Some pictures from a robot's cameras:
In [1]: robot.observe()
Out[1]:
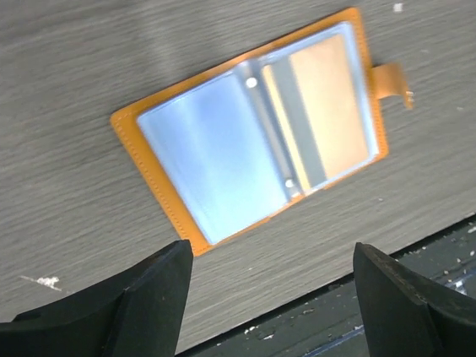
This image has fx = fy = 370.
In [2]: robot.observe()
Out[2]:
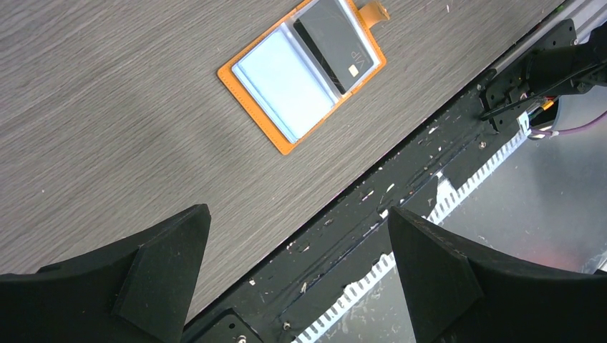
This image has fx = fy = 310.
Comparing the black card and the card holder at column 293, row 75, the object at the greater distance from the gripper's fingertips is the black card.
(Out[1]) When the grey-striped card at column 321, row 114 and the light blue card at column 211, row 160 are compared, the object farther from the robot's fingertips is the grey-striped card.
